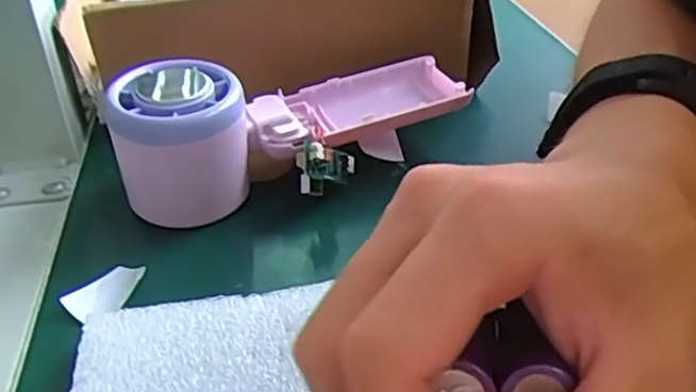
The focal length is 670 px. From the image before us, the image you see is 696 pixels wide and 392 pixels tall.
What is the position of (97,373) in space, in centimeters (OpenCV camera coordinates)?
(-7.9, 5.6, 21.1)

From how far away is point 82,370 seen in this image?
212mm

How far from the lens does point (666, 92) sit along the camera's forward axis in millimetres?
227

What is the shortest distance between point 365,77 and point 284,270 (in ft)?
0.387

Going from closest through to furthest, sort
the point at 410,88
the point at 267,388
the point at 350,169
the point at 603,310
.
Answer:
the point at 603,310 < the point at 267,388 < the point at 350,169 < the point at 410,88

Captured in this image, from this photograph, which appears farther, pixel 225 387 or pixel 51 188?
pixel 51 188

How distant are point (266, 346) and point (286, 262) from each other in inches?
2.41

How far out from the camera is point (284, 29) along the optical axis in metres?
0.350

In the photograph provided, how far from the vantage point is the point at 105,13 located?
1.021ft

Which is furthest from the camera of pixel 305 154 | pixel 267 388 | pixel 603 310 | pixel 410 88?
pixel 410 88

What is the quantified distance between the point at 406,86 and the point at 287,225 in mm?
106

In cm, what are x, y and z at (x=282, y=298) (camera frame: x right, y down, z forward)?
(-2.3, 3.6, 23.7)

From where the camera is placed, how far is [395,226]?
15.2cm

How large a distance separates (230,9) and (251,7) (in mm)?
10

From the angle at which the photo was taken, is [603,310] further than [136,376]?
No

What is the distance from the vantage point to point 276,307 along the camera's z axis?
0.766 ft

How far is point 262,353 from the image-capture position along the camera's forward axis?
0.218 metres

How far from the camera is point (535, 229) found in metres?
0.135

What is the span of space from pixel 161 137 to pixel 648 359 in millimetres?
192

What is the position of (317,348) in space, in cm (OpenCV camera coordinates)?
(-0.7, 3.4, 14.7)

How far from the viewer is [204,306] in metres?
0.234

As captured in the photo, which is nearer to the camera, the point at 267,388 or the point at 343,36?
the point at 267,388

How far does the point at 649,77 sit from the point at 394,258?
0.138 meters
